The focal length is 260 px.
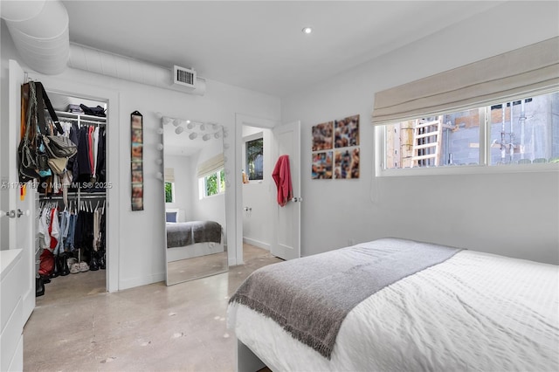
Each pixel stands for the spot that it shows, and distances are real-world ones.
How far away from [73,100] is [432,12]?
4.44 m

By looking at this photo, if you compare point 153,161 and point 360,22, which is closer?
point 360,22

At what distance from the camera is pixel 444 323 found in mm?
913

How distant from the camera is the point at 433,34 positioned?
243cm

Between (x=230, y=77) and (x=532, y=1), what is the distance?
115 inches

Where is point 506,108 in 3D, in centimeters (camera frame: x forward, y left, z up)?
(213, -187, 64)

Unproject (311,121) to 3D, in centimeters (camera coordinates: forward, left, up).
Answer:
(370, -45, 92)

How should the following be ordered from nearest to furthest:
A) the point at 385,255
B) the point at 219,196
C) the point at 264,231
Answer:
the point at 385,255
the point at 219,196
the point at 264,231

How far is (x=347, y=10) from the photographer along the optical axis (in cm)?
212

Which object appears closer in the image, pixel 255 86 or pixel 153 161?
pixel 153 161

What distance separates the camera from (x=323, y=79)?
3479 millimetres

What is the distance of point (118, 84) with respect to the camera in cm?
283

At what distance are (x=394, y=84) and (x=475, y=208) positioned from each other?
4.76 ft

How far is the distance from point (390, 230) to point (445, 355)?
2.08m

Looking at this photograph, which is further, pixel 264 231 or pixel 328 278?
pixel 264 231

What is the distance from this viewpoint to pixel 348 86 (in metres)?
3.21

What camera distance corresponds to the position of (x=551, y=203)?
6.03 feet

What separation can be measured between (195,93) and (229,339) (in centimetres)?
276

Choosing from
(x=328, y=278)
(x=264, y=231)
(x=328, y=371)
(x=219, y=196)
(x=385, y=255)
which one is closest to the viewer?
(x=328, y=371)

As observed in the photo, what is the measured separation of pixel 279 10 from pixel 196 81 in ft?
4.71

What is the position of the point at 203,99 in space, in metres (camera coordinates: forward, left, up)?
(3.43, 1.01, 1.15)

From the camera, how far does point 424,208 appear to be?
2502 mm

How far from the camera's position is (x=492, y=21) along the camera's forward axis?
2090mm
